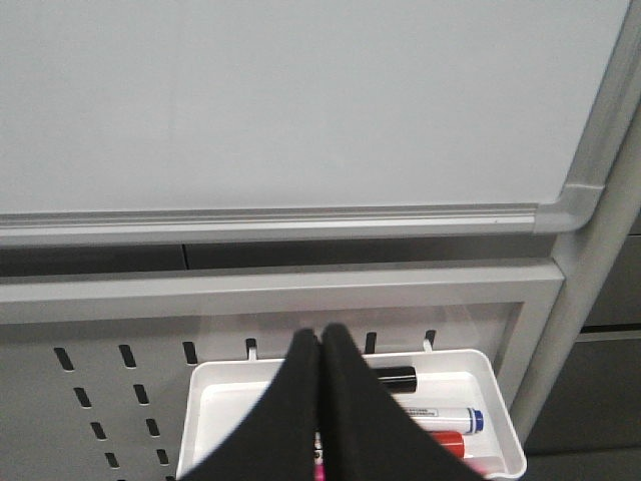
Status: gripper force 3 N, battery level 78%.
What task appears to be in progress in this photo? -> The gripper appears to be reaching towards a tray of markers, possibly to pick one up or put one away.
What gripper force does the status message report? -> 3 N
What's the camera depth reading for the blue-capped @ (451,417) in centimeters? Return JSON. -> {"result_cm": 31.2}
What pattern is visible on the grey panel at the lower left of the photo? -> Rows of short, dark slots
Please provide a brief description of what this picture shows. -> A dark gripper is positioned in front of a white tray holding several markers, which is attached to a slotted grey panel beneath a large white board.
